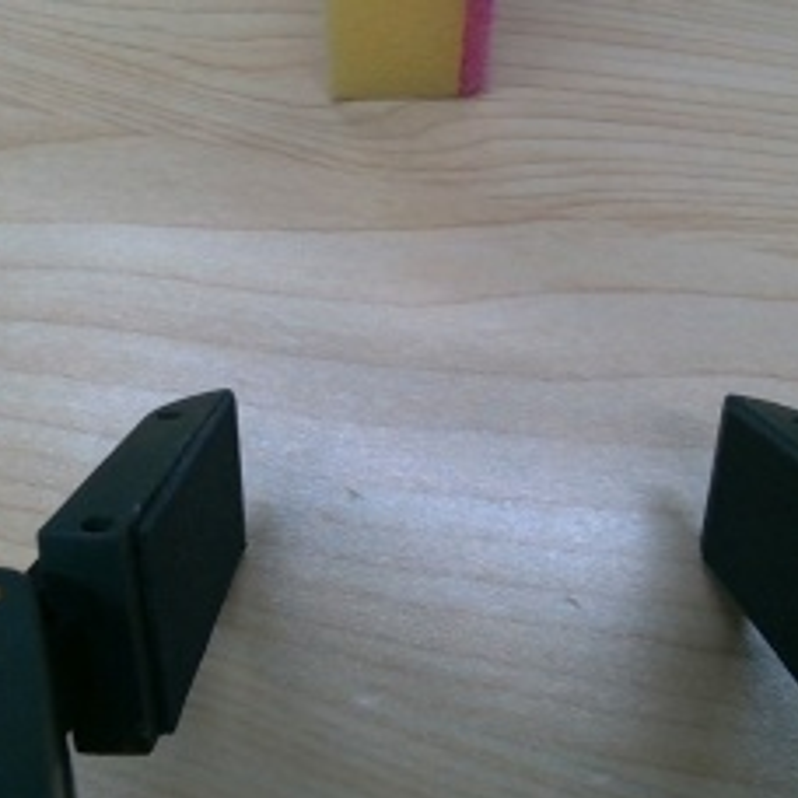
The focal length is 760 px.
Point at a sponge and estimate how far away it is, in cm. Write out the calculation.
Pixel: (411, 43)
Edges: (330, 49), (488, 49)
Apparent span = 488 − 330 = 158 px
True span ≈ 2.9 cm
Depth = focal length × true span ÷ apparent span = 760 × 2.9 ÷ 158 = 13.9 cm
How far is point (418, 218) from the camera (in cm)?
13.6
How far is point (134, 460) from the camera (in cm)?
7.6
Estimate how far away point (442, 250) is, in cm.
13.2
